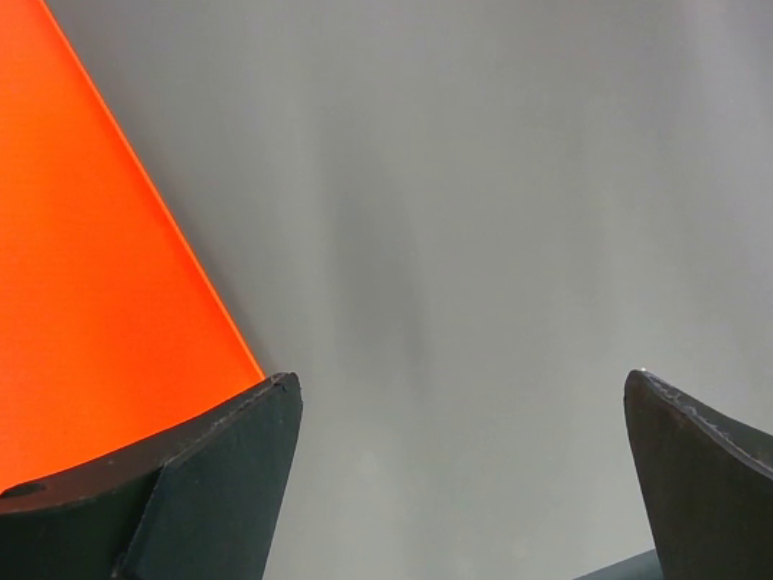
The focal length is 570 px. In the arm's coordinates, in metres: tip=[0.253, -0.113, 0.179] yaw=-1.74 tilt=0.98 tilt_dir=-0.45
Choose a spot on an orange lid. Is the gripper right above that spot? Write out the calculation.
Orange lid: pixel (114, 342)
Spot straight below the gripper: (349, 366)
Gap right in the picture ≈ -0.110 m
Gap up in the picture ≈ 0.013 m
Picture right, in the arm's axes = (cos(yaw), sin(yaw)) = (cos(-1.74), sin(-1.74)) = (-0.168, -0.986)
Picture up, in the arm's axes = (-sin(yaw), cos(yaw)) = (0.986, -0.168)
Move = gap right * picture right + gap up * picture up = -0.110 * (-0.168, -0.986) + 0.013 * (0.986, -0.168) = (0.031, 0.106) m
Goal = tip + move = (0.253, -0.113) + (0.031, 0.106) = (0.284, -0.007) m
Length of the move = sqrt(0.031^2 + 0.106^2) = 0.110 m
Lined up (within 0.02 m)? 0.110 >= 0.02, so no
